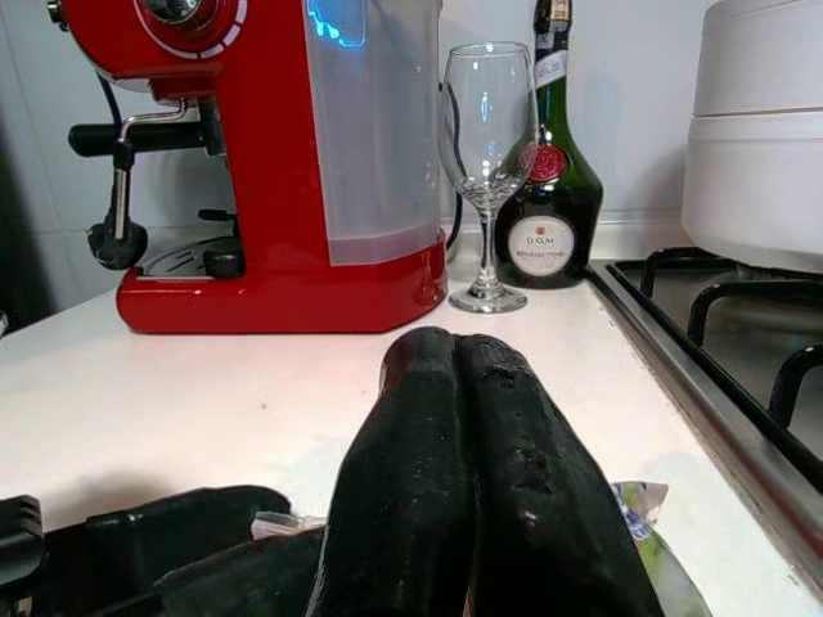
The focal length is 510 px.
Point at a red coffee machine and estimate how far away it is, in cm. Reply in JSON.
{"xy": [315, 90], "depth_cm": 32.6}
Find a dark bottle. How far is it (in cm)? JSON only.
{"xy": [547, 224], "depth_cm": 42.2}
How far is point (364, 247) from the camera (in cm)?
35.6
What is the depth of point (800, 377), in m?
0.21
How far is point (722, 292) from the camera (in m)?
0.30
